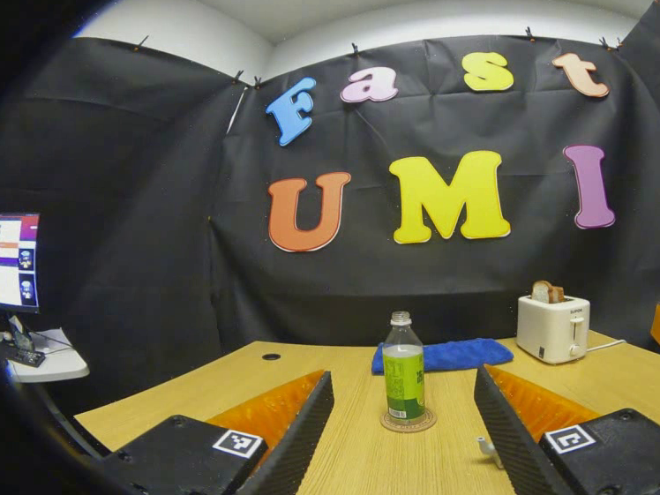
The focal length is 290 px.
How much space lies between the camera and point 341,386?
510mm

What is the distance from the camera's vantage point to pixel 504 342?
60.9cm

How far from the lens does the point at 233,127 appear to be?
1136mm

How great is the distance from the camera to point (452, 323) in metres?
0.68

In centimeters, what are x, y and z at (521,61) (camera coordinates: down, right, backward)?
(-83.5, 64.7, -65.5)

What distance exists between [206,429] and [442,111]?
39.31 inches

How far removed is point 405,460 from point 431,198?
711 millimetres

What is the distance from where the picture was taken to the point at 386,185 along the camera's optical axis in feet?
2.68

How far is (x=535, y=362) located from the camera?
1.468 ft

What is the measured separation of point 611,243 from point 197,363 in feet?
4.63

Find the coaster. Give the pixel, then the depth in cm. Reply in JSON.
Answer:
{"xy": [408, 421], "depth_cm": 32.7}

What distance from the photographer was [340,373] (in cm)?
58.0

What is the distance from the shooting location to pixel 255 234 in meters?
0.96

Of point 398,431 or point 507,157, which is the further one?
point 507,157

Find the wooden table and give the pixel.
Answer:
(382, 491)

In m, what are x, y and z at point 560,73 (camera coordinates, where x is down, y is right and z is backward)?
(-0.755, 0.757, -0.566)

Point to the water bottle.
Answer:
(404, 370)

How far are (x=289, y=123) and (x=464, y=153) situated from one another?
698 millimetres

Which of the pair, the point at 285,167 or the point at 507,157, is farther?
the point at 285,167

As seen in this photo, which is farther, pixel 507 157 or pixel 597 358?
pixel 507 157
